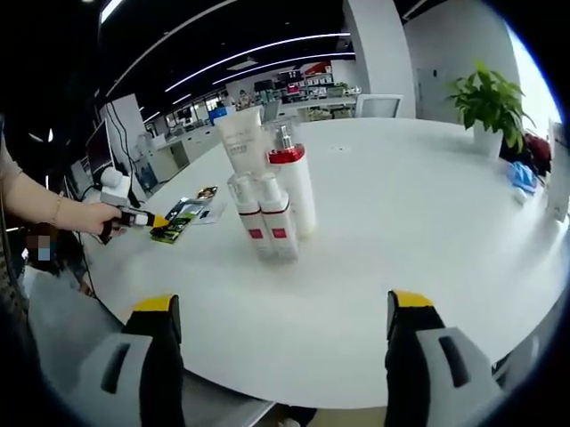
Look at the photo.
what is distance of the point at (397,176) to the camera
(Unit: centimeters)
34.8 centimeters
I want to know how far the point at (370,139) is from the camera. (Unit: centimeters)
57.8 centimeters
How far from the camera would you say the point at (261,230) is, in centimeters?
21.8 centimeters
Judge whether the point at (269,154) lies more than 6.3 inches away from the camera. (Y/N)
Y
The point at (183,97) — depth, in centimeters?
422.4 centimeters
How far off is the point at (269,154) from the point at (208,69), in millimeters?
5835 millimeters
